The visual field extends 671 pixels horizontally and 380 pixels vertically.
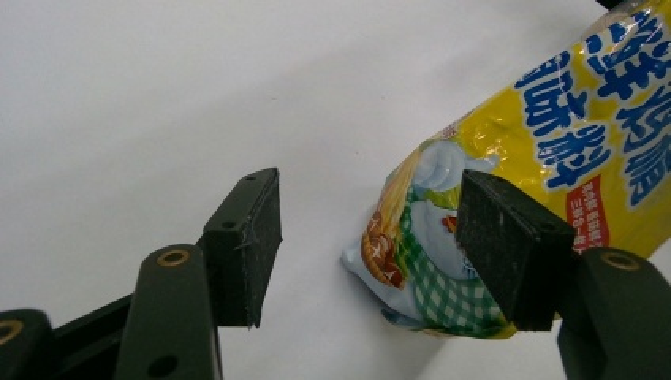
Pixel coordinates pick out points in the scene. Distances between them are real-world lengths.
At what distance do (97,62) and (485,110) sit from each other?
22.3 cm

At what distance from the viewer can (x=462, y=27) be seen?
349mm

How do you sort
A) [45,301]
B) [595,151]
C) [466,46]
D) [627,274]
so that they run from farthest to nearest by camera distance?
1. [466,46]
2. [45,301]
3. [595,151]
4. [627,274]

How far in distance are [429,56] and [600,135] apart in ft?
0.737

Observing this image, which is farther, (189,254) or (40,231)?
(40,231)

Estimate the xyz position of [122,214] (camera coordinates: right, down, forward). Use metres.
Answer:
(-0.108, 0.012, 0.173)

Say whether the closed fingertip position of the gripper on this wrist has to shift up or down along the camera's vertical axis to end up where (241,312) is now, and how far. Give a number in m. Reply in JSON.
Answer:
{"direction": "down", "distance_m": 0.026}

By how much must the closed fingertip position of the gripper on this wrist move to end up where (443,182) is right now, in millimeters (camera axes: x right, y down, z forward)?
(36, -5, 34)

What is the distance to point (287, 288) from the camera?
0.594ft

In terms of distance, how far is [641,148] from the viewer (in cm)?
9.6

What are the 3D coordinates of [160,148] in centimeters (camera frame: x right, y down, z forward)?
(-10.0, -2.4, 19.6)

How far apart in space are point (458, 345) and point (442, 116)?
0.173 m

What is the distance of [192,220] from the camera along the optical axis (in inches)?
7.18

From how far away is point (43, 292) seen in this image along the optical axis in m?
0.149

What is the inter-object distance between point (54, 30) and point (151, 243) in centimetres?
15.3

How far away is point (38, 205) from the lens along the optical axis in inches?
6.46

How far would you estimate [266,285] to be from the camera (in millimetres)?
90

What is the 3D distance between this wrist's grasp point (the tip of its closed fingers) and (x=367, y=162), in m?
0.127

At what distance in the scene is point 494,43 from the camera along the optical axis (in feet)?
1.159

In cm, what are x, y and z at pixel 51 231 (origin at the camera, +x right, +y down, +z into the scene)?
(-13.4, 2.0, 16.0)

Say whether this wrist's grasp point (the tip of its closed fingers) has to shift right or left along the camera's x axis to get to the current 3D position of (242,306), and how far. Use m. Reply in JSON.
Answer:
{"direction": "left", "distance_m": 0.030}

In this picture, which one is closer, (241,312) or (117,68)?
(241,312)

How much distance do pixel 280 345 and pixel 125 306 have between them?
0.116m

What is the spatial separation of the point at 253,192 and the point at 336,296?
0.114 meters

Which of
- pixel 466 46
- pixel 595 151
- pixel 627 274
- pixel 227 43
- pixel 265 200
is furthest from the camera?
pixel 466 46

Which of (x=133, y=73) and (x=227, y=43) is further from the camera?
(x=227, y=43)

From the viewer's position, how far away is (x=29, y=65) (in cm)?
19.5
